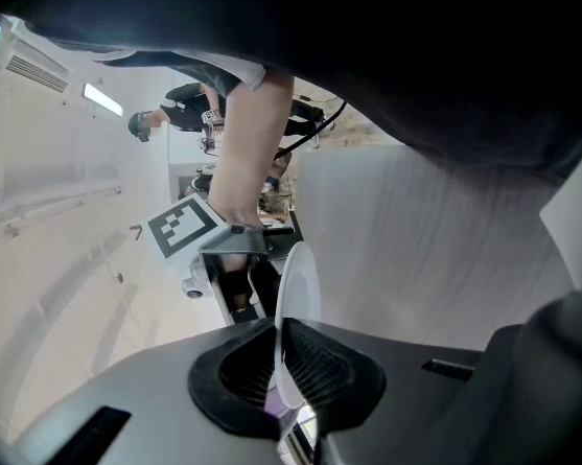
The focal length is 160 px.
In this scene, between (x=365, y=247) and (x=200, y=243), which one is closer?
(x=200, y=243)

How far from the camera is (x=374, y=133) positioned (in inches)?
43.71

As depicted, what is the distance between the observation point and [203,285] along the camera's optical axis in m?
0.143

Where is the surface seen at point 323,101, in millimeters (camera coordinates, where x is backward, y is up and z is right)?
(-1558, 1525, 395)

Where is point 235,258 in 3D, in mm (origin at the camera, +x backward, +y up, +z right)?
(-138, -24, -51)

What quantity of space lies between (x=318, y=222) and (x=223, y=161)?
0.449 meters

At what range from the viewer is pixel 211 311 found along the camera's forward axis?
15.654 ft

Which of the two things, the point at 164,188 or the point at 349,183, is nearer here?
the point at 349,183

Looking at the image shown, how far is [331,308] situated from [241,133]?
573mm

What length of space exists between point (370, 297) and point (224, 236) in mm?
401

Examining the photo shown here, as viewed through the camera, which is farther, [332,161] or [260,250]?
[332,161]

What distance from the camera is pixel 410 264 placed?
284 millimetres

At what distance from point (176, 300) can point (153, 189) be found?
336.8 centimetres

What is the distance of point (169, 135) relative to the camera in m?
2.815

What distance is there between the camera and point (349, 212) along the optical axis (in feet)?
1.424

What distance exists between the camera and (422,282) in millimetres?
258

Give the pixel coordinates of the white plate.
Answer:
(297, 286)

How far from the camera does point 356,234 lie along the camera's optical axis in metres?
0.415
